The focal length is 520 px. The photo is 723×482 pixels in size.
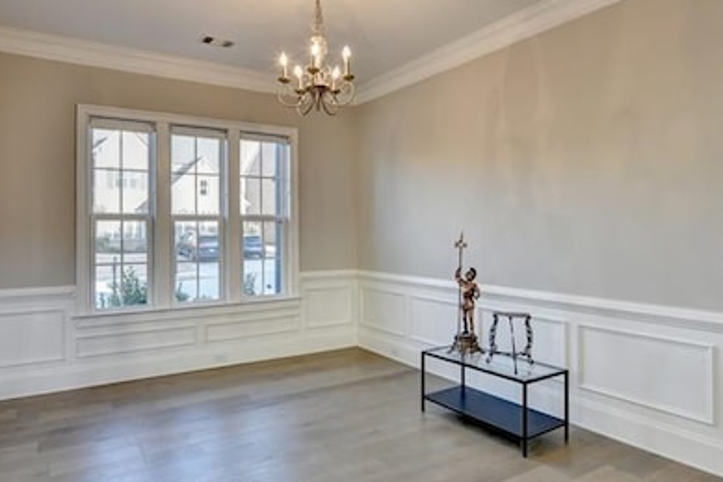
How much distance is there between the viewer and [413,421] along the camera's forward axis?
3.81 metres

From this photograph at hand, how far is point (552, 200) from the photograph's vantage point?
12.7ft

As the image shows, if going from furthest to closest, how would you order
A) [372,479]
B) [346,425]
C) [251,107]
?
[251,107], [346,425], [372,479]

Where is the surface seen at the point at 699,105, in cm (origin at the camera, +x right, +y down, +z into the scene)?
(197, -79, 303)

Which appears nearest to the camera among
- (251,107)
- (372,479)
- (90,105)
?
(372,479)

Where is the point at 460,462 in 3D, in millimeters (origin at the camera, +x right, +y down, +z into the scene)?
(593, 1336, 3169)

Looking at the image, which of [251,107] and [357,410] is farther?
[251,107]

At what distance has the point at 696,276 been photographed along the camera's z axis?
122 inches

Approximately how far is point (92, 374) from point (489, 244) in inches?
145

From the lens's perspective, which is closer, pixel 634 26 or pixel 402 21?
pixel 634 26

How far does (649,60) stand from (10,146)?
16.0 feet

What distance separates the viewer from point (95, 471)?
3.03 metres

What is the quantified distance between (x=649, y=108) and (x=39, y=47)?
15.6 ft

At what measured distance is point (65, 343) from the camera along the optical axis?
15.0 ft

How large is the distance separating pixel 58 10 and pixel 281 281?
3195mm

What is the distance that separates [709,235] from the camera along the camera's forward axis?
9.92ft

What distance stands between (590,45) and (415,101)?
6.28 ft

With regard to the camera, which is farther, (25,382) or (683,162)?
(25,382)

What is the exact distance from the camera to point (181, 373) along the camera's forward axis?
16.5 ft

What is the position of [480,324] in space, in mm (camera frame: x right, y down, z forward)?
(1028, 724, 4527)

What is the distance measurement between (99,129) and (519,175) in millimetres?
3739

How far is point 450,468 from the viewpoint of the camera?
10.2 feet

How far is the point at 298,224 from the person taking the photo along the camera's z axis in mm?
5708
